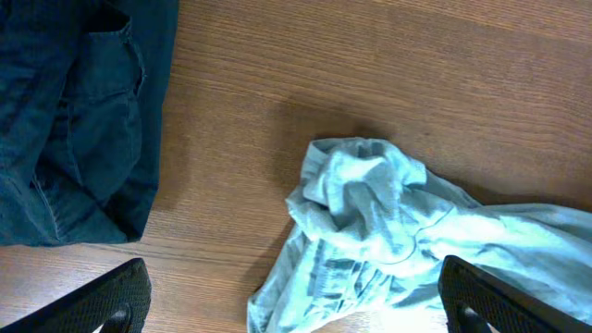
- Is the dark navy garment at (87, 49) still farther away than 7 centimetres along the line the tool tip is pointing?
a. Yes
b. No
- a
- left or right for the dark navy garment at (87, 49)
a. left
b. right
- a
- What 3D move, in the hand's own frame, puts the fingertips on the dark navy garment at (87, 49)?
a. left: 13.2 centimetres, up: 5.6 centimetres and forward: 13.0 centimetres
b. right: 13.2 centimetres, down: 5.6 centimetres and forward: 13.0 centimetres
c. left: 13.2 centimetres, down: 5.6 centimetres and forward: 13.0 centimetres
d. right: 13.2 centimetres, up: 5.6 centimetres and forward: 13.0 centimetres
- a
